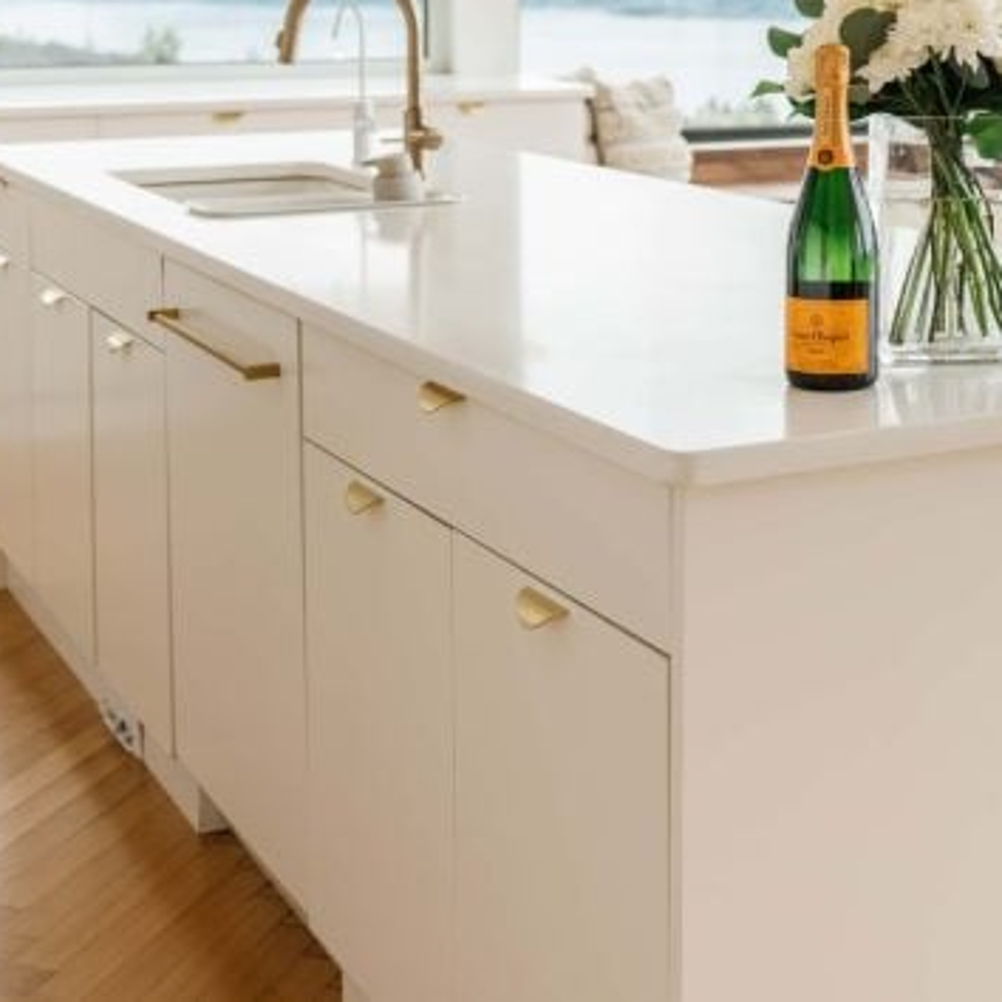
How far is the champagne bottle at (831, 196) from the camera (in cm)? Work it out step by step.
Edges: (833, 42), (833, 390)
Actual size ≈ 30.4 cm
Size in pixels = 390 - 42 = 348 px
Focal length ≈ 2200 px
Distance from the camera = focal length · actual size / size in pixels = 2200 · 30.4 / 348 = 192.2 cm
